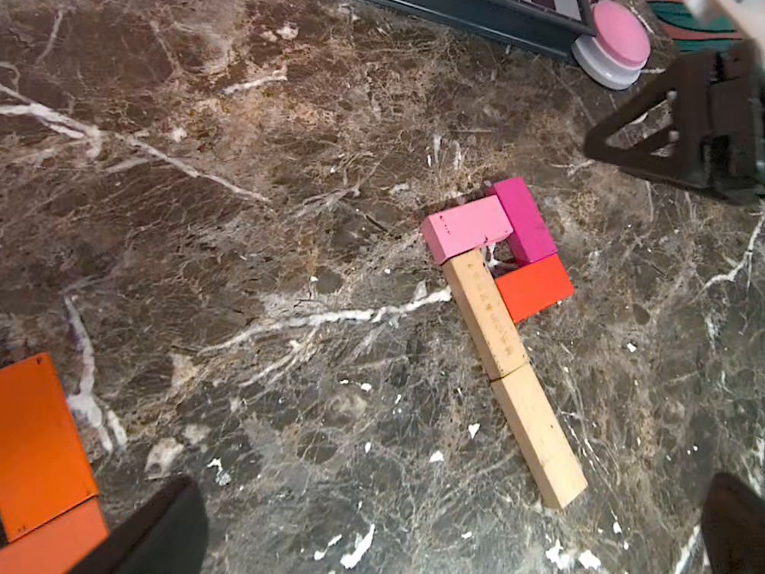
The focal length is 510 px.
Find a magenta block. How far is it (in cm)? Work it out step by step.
Location: (525, 219)
Opposite edges: (508, 180), (539, 262)
Size in the image = √((539 − 508)² + (262 − 180)²) = 88 px
Physical size ≈ 6.1 cm
Distance = focal length × physical size / size in the image = 510 × 6.1 / 88 = 35.4 cm
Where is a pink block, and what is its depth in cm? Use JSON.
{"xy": [467, 233], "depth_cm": 34.2}
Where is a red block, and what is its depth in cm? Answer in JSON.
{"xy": [533, 288], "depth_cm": 34.7}
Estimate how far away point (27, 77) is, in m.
0.273
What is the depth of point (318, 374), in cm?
27.8
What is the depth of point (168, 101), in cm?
30.3
